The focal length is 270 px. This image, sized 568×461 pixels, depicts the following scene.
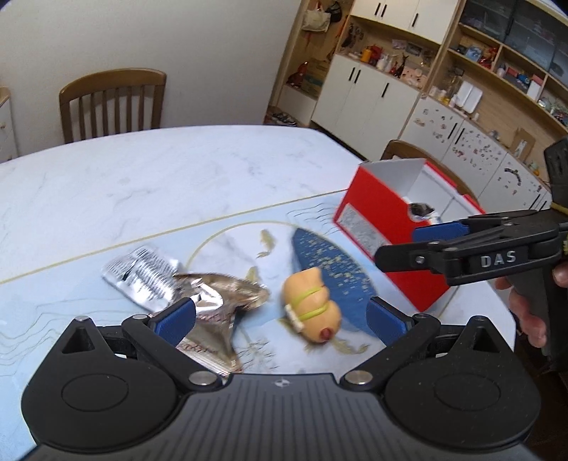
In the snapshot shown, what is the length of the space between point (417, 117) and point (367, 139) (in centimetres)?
53.0

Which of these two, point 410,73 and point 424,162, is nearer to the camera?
point 424,162

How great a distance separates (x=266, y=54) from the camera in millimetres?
1086

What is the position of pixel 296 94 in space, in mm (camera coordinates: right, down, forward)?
(166, -1618, 2716)

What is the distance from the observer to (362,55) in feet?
6.862

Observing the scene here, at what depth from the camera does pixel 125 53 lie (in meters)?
0.709

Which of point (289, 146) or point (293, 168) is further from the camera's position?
point (289, 146)

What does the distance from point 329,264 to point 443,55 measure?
215.7 cm

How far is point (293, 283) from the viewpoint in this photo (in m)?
0.262

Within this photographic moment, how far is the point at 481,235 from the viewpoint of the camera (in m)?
0.124

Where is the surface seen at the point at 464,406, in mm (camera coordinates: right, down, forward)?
(41, 39, 40)

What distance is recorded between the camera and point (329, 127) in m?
2.497

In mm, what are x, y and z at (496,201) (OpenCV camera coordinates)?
(1543, -247, 1436)

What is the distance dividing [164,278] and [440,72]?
2356mm

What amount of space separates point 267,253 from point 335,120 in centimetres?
244.2

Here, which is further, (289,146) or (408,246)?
(289,146)

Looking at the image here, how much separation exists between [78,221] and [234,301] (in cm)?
24.2

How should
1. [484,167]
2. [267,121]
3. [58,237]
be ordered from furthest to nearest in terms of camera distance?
[267,121] > [484,167] > [58,237]

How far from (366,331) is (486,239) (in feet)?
0.679

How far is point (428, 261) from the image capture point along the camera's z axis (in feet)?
0.476

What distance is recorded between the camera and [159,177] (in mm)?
383

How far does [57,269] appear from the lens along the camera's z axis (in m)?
0.220

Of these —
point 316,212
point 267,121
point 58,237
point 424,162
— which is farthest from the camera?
point 267,121
